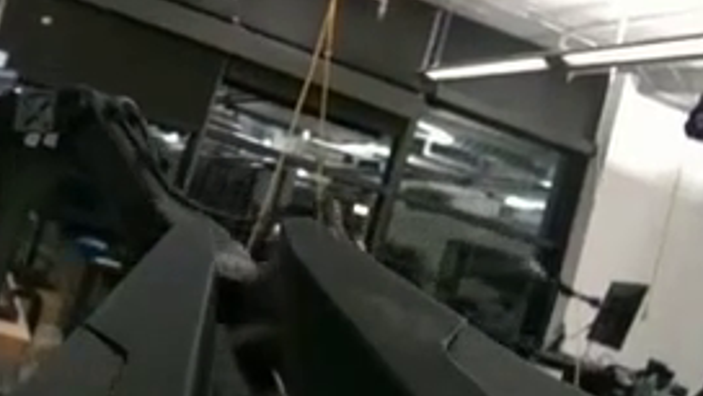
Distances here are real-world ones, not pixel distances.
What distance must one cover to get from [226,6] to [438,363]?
486.6 centimetres

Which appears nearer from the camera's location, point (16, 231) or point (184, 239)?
point (184, 239)

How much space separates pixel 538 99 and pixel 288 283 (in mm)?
5384

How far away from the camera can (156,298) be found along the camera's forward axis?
7.9cm

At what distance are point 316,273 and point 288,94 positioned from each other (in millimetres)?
4860

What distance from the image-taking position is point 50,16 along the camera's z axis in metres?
4.416

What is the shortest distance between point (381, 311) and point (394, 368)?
0.036ft

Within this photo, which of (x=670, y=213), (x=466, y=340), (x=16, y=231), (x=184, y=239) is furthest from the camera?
(x=670, y=213)

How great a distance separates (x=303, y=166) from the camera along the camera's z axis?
16.207 ft

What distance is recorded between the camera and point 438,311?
0.267 feet

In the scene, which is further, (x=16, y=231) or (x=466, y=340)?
(x=16, y=231)

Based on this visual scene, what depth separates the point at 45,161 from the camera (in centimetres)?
63.6

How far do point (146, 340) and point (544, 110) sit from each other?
213.15 inches

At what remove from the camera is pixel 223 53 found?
4.759 m

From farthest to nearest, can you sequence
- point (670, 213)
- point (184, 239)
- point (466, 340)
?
1. point (670, 213)
2. point (184, 239)
3. point (466, 340)

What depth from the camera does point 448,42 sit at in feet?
16.997

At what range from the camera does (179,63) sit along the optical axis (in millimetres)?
4677

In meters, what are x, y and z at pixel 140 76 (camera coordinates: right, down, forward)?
(-1.191, -0.685, 4.606)

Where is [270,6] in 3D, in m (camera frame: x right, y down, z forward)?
(-0.478, -1.117, 4.839)

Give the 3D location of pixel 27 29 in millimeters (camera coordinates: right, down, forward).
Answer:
(-1793, -926, 4375)

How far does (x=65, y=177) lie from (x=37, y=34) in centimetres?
414.3

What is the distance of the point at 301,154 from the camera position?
4932 millimetres
